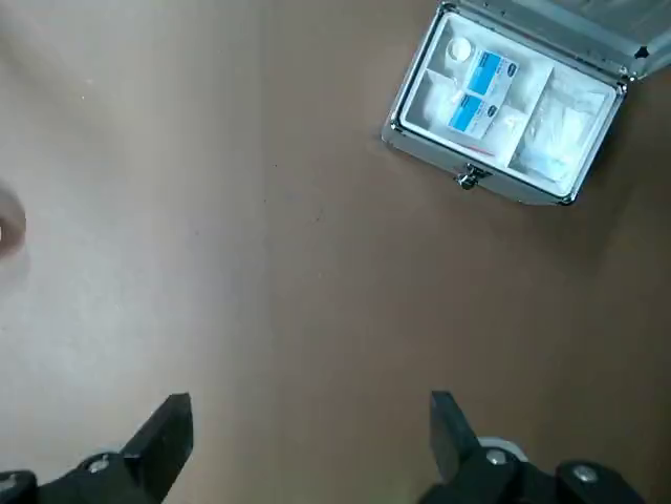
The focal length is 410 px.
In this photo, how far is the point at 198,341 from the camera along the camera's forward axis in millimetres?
638

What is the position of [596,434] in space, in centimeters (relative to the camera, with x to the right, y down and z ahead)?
(42.4, 29.5, 65.8)

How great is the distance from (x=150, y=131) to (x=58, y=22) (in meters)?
0.195

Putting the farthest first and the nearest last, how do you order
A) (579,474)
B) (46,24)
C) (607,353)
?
(607,353) → (46,24) → (579,474)

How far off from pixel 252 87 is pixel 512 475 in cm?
60.1

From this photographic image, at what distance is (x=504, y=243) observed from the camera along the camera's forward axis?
61.9 cm

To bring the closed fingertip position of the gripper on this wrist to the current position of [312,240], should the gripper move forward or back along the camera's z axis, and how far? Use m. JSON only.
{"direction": "forward", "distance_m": 0.463}

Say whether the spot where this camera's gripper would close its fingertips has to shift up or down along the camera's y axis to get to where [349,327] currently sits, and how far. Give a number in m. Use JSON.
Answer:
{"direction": "down", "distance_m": 0.060}

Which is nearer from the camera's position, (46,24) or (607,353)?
(46,24)

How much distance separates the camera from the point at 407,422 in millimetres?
656

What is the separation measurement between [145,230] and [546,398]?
687 mm

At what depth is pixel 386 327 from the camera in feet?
2.087

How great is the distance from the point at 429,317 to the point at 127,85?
0.569 metres

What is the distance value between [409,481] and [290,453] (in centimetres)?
20.2

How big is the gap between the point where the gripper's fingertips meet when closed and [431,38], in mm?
465

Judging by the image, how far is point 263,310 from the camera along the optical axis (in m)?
0.632

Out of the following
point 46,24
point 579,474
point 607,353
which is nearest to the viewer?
point 579,474

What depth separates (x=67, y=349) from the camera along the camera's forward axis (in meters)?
0.640

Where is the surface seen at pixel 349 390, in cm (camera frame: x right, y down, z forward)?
(2.0, 21.8, 64.9)

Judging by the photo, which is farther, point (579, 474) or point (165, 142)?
point (165, 142)

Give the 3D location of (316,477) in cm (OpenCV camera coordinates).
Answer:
(-3.4, 36.9, 66.8)

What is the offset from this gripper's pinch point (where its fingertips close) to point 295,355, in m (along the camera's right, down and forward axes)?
(-0.057, 0.106, 0.486)

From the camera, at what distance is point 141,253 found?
0.620 meters

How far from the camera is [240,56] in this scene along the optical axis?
1.913ft

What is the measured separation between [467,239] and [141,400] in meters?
0.576

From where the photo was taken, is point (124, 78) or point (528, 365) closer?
point (124, 78)

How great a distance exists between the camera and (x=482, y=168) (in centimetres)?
49.6
